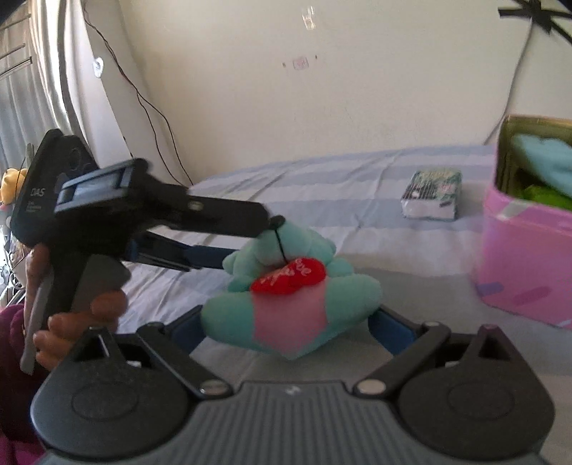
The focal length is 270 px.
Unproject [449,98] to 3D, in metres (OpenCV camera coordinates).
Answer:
(0.250, -0.245, 0.321)

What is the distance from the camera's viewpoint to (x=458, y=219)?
0.625 feet

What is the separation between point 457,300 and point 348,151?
41.8 centimetres

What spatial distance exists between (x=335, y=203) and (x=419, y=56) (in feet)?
0.983

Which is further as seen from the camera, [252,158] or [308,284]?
[252,158]

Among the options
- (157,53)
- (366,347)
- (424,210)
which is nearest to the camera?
(366,347)

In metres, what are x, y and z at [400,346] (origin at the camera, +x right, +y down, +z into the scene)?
(0.042, 0.037, 0.094)

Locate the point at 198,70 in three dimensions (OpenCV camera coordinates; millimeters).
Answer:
(-240, -460, 529)

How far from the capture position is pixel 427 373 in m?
0.058

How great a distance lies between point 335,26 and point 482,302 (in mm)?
466

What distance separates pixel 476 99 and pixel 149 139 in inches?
34.88

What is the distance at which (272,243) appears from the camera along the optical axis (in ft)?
0.429

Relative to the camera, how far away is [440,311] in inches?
5.18

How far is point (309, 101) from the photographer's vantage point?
45.5cm

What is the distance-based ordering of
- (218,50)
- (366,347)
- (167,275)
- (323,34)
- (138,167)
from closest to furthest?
(138,167), (366,347), (167,275), (323,34), (218,50)

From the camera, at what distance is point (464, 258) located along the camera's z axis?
0.505 ft

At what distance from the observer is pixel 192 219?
112 millimetres

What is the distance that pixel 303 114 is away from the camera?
1.580 feet

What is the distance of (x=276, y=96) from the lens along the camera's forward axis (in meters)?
0.482

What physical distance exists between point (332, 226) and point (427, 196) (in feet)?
0.300

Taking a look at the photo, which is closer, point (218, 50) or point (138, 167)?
point (138, 167)

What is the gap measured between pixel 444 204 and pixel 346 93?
0.328m
